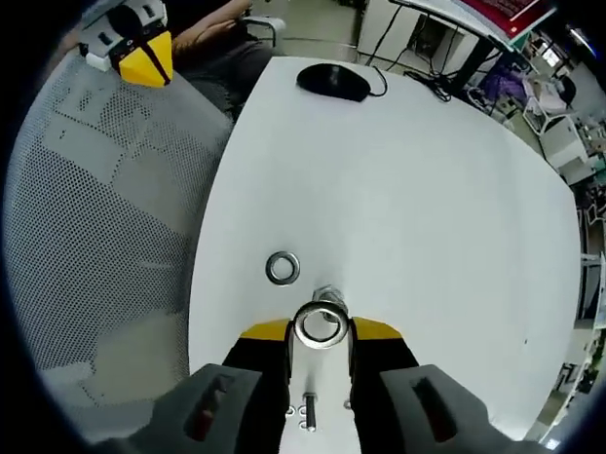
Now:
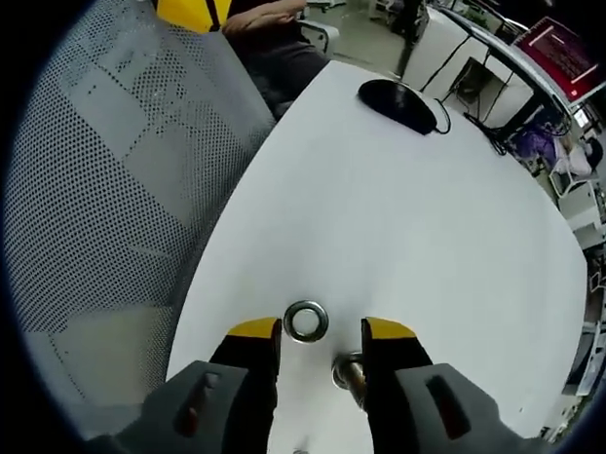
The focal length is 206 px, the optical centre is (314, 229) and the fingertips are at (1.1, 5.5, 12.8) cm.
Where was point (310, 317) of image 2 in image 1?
[285, 263]
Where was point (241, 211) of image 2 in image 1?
[220, 212]
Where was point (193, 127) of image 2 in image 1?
[163, 146]
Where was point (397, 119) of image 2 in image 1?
[334, 94]
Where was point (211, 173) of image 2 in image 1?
[191, 179]
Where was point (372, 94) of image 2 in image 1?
[308, 79]
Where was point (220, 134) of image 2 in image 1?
[189, 146]
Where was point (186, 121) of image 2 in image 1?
[156, 143]
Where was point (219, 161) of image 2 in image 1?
[195, 168]
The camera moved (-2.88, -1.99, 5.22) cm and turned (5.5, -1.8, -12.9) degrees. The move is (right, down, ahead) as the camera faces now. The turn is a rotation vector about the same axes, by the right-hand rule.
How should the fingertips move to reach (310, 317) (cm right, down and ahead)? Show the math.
Match in image 1: (285, 263)
Lens distortion: too large to triangulate
Depth by eye: about 15.8 cm
Right of the camera: about -0.4 cm
Down from the camera: about 7.2 cm
Offset = (right, down, depth) - fingertips = (-0.4, 7.2, 15.8) - (1.1, 5.5, 12.8) = (-1.5, 1.7, 3.0) cm
Would the fingertips close on that exact spot? no
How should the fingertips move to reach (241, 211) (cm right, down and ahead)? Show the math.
Match in image 1: (220, 212)
Lens distortion: too large to triangulate
Depth by eye: about 18.0 cm
Right of the camera: about -6.7 cm
Down from the camera: about -1.6 cm
Offset = (right, down, depth) - fingertips = (-6.7, -1.6, 18.0) - (1.1, 5.5, 12.8) = (-7.8, -7.1, 5.2) cm
Would the fingertips close on that exact spot? no
